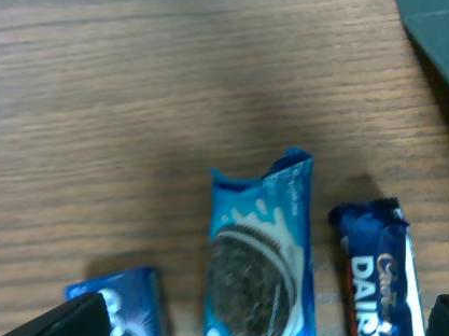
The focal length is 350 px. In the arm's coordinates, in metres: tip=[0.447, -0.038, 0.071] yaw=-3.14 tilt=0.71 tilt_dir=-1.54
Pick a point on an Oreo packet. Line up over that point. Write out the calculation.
Oreo packet: pixel (257, 286)
Spot straight below the gripper: (264, 303)
Gap right in the image ≈ -0.003 m
Gap up in the image ≈ 0.006 m
Image right, in the arm's axes = (cos(yaw), sin(yaw)) = (cos(-3.14), sin(-3.14)) = (-1.000, -0.002)
Image up, in the arm's axes = (-sin(yaw), cos(yaw)) = (0.002, -1.000)
Move = gap right × image right + gap up × image up = -0.003 × (-1.000, -0.002) + 0.006 × (0.002, -1.000) = (0.003, -0.006) m
New position = tip + move = (0.447, -0.038) + (0.003, -0.006) = (0.450, -0.044) m
Length of the move = √(0.003² + (-0.006)²) = 0.007 m
Lined up to begin with (within 0.02 m)? 0.007 < 0.02, so yes
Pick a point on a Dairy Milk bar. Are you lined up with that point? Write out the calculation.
Dairy Milk bar: pixel (381, 296)
Spot straight below the gripper: (264, 303)
Gap right in the image ≈ 0.048 m
Gap up in the image ≈ 0.002 m
Image right, in the arm's axes = (cos(yaw), sin(yaw)) = (cos(-3.14), sin(-3.14)) = (-1.000, -0.002)
Image up, in the arm's axes = (-sin(yaw), cos(yaw)) = (0.002, -1.000)
Move = gap right × image right + gap up × image up = 0.048 × (-1.000, -0.002) + 0.002 × (0.002, -1.000) = (-0.048, -0.002) m
New position = tip + move = (0.447, -0.038) + (-0.048, -0.002) = (0.399, -0.040) m
Length of the move = √((-0.048)² + (-0.002)²) = 0.048 m
Lined up (within 0.02 m)? 0.048 ≥ 0.02, so no
